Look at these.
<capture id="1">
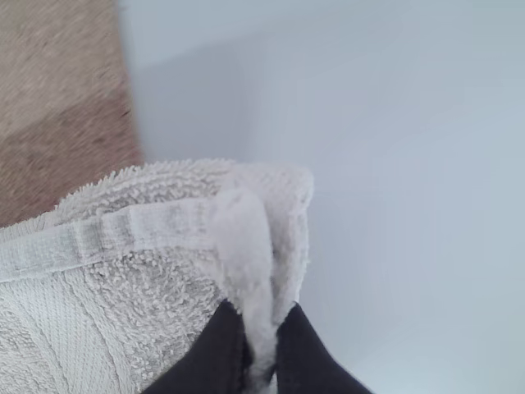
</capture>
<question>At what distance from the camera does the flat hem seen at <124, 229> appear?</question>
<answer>About 9.8 centimeters</answer>
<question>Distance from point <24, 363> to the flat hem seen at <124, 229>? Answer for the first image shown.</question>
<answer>About 5.7 centimeters</answer>
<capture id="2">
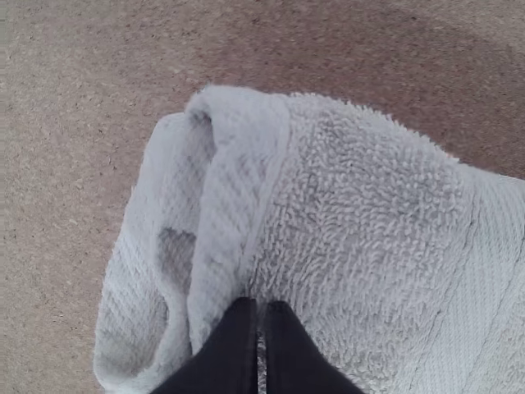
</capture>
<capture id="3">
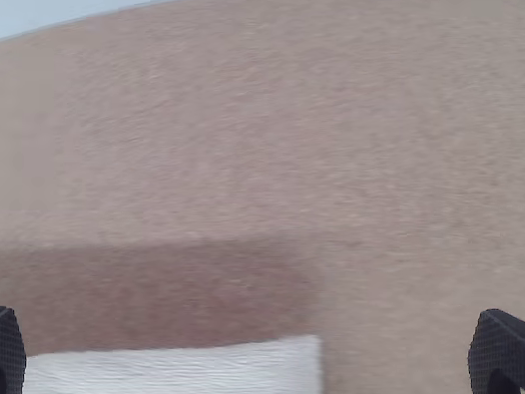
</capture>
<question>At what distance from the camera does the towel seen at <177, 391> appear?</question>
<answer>About 24.0 centimeters</answer>
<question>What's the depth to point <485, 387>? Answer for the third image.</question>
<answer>About 9.0 centimeters</answer>
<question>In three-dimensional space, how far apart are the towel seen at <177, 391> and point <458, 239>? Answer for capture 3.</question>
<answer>About 14.8 centimeters</answer>
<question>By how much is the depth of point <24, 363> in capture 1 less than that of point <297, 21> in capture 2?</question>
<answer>3.0 centimeters</answer>
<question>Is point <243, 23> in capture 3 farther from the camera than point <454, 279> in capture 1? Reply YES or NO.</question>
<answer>YES</answer>
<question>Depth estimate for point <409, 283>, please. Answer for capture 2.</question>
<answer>About 12.1 centimeters</answer>
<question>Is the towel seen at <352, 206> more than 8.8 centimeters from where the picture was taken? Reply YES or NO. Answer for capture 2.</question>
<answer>YES</answer>
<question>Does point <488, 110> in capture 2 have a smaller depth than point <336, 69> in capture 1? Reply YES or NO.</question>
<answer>NO</answer>
